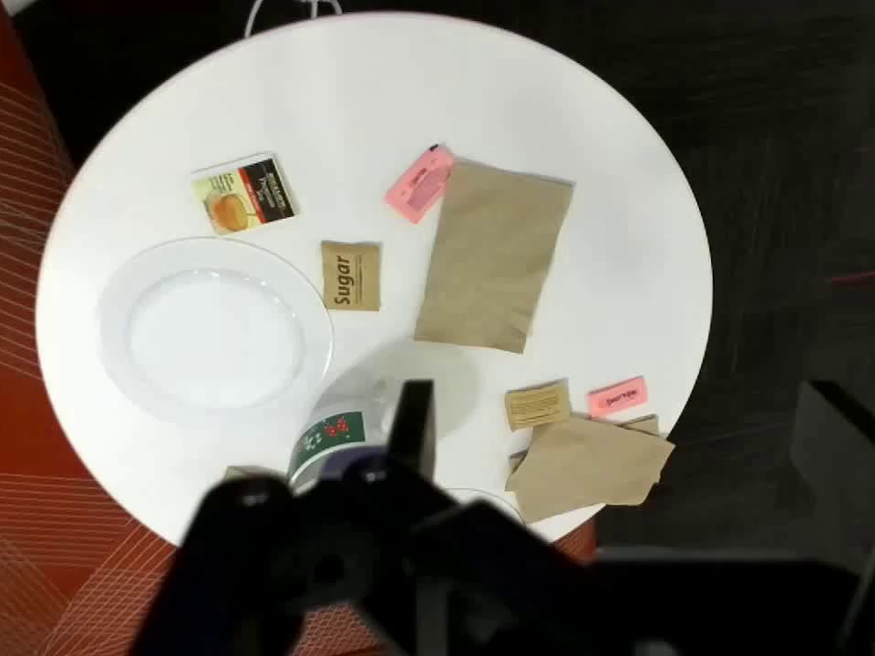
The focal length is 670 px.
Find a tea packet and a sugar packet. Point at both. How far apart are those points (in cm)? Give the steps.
Tea packet: at (244, 195), depth ≈ 51.3 cm
Sugar packet: at (352, 276), depth ≈ 56.2 cm
Gap in the image plane ≈ 9.3 cm
Depth gap = 56.2 - 51.3 = 4.9 cm
Total distance = √(gap in the image plane² + depth gap²) = √(9.3² + 4.9²) = 10.5 cm
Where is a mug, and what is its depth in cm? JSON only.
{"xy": [334, 434], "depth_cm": 56.2}
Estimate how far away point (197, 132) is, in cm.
48.6
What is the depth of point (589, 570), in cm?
8.4
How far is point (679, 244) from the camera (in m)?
0.606
